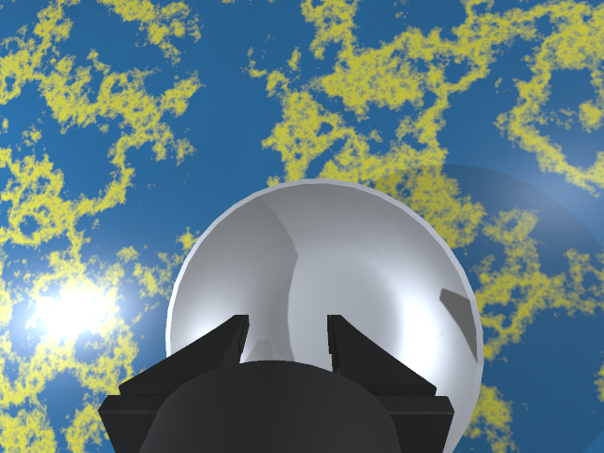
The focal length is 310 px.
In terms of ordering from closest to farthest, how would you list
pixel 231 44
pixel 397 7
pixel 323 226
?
pixel 323 226 → pixel 397 7 → pixel 231 44

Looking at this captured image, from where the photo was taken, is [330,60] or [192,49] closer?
[330,60]

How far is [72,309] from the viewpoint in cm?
25.1

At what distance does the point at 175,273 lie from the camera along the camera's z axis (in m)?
0.238

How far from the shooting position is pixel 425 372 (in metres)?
0.176

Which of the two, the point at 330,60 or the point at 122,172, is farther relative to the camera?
the point at 122,172

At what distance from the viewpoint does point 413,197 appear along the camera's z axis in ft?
0.688

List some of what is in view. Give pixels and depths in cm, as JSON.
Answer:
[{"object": "bowl", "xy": [336, 269], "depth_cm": 20.9}]

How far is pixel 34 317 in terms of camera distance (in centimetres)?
25.7

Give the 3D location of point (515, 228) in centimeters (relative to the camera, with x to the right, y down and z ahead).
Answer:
(13.4, 0.1, 19.4)

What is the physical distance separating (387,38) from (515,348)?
22.6 centimetres

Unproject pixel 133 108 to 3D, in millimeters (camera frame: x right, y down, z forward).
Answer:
(-142, -99, 270)

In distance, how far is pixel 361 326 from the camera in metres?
0.200

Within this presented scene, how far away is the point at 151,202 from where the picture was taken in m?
0.252

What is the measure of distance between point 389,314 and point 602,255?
130 mm

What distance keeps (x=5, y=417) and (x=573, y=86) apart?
0.474 meters

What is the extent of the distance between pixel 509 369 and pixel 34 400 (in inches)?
13.32

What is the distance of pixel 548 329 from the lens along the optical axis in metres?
0.182
